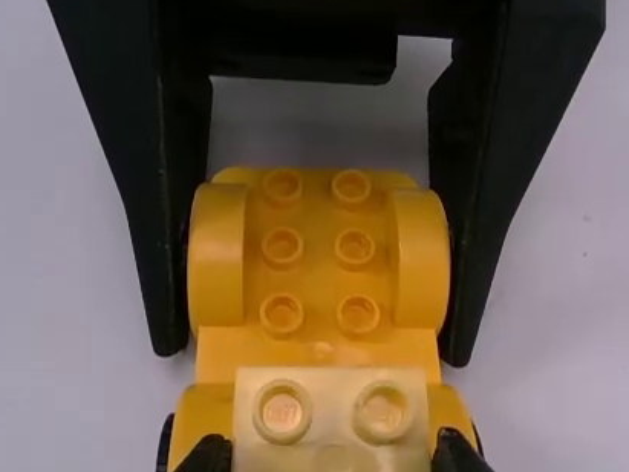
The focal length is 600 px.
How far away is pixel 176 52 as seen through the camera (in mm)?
126

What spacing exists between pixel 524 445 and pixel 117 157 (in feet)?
0.36

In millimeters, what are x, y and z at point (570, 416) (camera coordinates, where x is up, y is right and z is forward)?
(-43, 62, 142)

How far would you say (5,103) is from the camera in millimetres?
179

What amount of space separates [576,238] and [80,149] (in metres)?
0.14

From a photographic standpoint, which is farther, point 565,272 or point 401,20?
point 565,272

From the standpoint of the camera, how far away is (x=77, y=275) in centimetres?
15.3

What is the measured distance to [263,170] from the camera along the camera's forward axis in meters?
0.14

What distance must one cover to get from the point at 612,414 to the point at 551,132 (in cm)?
7.3

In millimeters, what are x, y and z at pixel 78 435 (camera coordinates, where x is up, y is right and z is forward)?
(-45, -53, 135)

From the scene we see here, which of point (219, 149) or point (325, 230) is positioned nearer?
point (325, 230)

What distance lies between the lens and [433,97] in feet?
0.54

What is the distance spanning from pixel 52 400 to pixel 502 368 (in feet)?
0.35

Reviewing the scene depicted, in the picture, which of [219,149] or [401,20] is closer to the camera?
[401,20]

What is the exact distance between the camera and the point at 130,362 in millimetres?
143

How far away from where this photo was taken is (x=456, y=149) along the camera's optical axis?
140 mm

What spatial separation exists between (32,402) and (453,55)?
0.13 m

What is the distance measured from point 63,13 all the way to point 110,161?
0.091 feet

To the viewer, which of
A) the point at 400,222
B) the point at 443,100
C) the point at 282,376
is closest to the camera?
the point at 282,376

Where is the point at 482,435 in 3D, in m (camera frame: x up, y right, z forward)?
(-0.047, 0.040, 0.139)

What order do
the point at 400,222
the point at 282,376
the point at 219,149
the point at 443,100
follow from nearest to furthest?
1. the point at 282,376
2. the point at 400,222
3. the point at 443,100
4. the point at 219,149

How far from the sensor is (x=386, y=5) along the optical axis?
12.3cm

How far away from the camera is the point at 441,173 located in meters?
0.15
